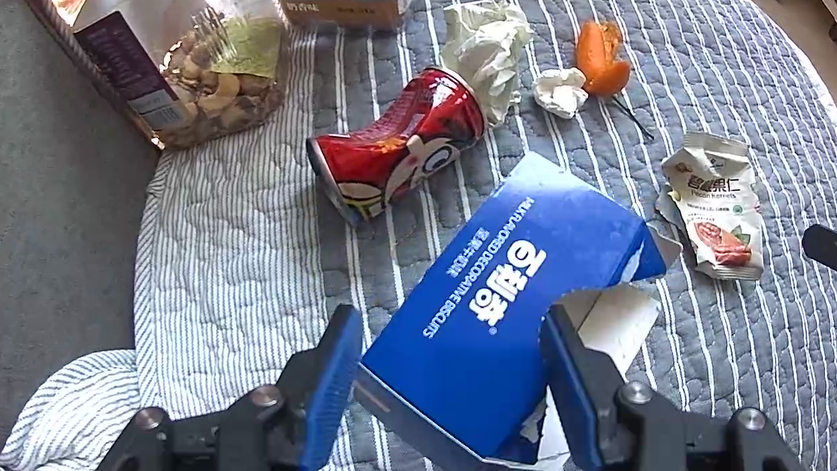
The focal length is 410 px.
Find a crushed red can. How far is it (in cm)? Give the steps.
Location: (367, 167)
Edges: (325, 188), (474, 97)
Size in the image = √((474 − 325)² + (188 − 97)²) = 175 px
Real size ≈ 8.3 cm
Distance = focal length × real size ÷ size in the image = 410 × 8.3 ÷ 175 = 19.4 cm
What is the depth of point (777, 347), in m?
0.21
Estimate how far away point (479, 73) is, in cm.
18.7
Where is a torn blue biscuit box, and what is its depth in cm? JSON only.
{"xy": [453, 376], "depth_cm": 10.5}
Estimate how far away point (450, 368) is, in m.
0.10
